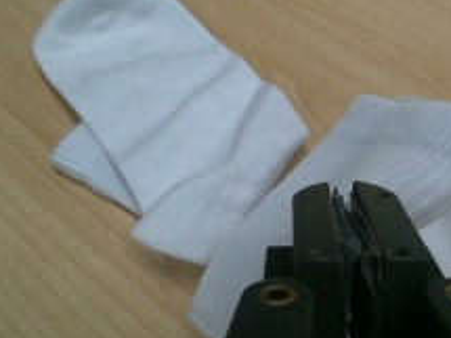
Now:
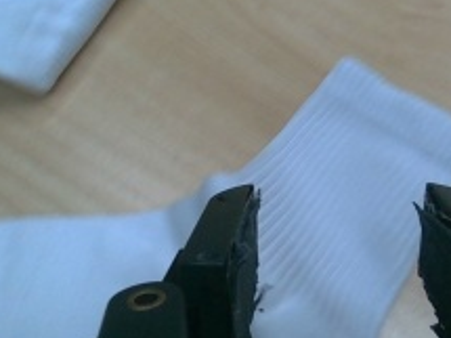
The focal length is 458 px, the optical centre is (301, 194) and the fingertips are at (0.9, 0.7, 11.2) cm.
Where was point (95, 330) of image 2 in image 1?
out of view
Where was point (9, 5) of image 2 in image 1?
[199, 182]
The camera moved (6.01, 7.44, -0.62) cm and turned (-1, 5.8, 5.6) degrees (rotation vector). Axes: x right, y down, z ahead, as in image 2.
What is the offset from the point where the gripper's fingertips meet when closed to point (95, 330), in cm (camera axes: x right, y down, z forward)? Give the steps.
Same point in image 1: out of view, so can't triangulate
Depth ≈ 15.2 cm
Right of the camera = (x - centre x) · depth / focal length = (95 - 301) · 15.2 / 458 = -6.8 cm
Down from the camera = (y - centre y) · depth / focal length = (330 - 194) · 15.2 / 458 = 4.5 cm
Offset = (right, down, depth) - fingertips = (-6.8, 4.5, 15.2) - (0.9, 0.7, 11.2) = (-7.7, 3.8, 4.0) cm
Between the fingers? no
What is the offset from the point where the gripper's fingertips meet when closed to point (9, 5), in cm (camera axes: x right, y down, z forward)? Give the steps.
Same point in image 1: (199, 182)
Lens distortion: small
Without the rotation = (199, 182) rotated by (1, -5.8, -5.6) degrees = (148, 186)
Parallax in y = 186 - 5 = 181 px
Pixels from centre = 186 - 194 = -8 px
Depth = (focal length · move down - pixels from centre · move ahead) / parallax = (458 · 7.44 - (-8) · (-0.62)) / 181 = (3407.52 - 4.96) / 181 = 3402.56 / 181 = 18.8 cm
Right of the camera ≈ -12.1 cm
Down from the camera ≈ -7.9 cm
Offset = (right, down, depth) - fingertips = (-12.1, -7.9, 18.8) - (0.9, 0.7, 11.2) = (-13.0, -8.6, 7.6) cm
Between the fingers? no
